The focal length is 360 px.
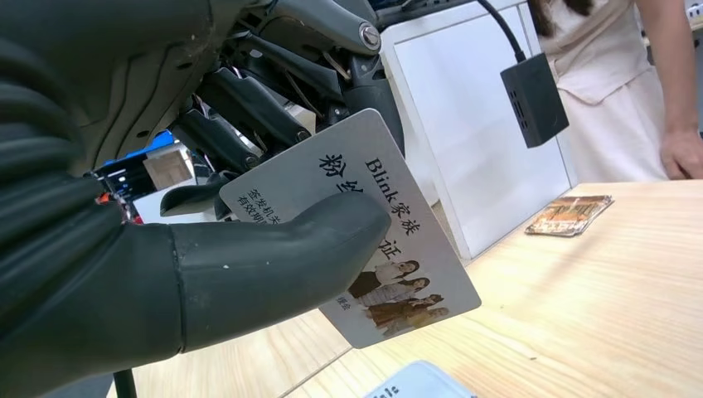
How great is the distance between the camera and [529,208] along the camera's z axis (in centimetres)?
40.8

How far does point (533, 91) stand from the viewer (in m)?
0.28

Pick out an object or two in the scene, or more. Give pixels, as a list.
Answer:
- reader [414,386]
- ID card [412,256]

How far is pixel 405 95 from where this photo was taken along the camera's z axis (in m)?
0.34

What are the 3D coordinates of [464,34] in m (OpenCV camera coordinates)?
(0.115, -0.172, 0.365)

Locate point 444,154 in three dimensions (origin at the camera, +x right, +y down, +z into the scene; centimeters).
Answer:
(9.2, -4.7, 35.6)

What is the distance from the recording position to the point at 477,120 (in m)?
0.37

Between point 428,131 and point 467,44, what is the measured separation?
0.347ft

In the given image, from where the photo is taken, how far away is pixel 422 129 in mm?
348

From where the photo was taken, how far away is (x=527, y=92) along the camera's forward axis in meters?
0.28

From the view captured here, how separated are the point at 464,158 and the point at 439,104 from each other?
0.06 m

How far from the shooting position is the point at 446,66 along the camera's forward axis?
13.99 inches

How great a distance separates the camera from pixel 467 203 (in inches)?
14.52

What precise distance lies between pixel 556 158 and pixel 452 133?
161mm

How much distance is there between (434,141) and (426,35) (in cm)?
10.3
